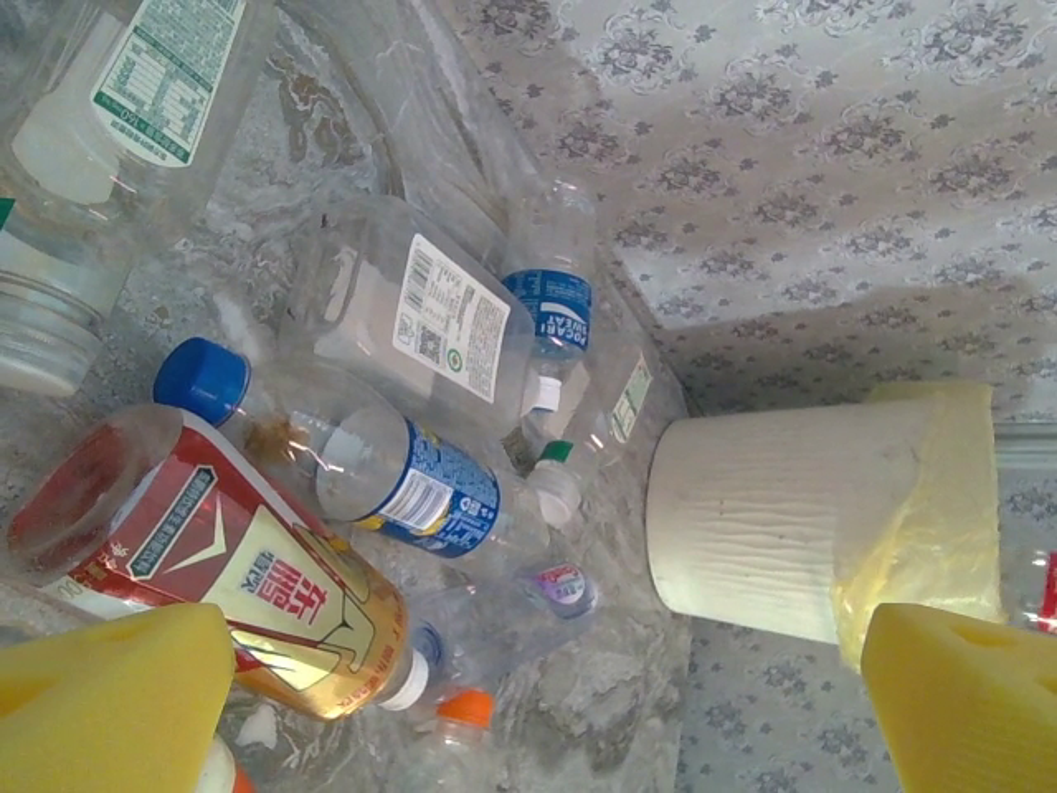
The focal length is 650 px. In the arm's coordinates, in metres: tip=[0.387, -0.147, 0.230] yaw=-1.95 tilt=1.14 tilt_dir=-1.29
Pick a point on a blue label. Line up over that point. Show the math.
Blue label: at (555, 298)
Going straight down, the gripper lands at: (20, 569)
Error right in the picture ≈ 0.271 m
Error up in the picture ≈ 0.144 m
Picture right, in the arm's axes = (cos(yaw), sin(yaw)) = (cos(-1.95), sin(-1.95)) = (-0.370, -0.929)
Picture up, in the arm's axes = (-sin(yaw), cos(yaw)) = (0.929, -0.370)
Move = error right · picture right + error up · picture up = 0.271 · (-0.370, -0.929) + 0.144 · (0.929, -0.370) = (0.034, -0.305) m
Goal = tip + move = (0.387, -0.147) + (0.034, -0.305) = (0.421, -0.452) m
Distance to move = √(0.034² + (-0.305)²) = 0.307 m
Lined up to begin with (within 0.02 m)? 0.307 ≥ 0.02, so no
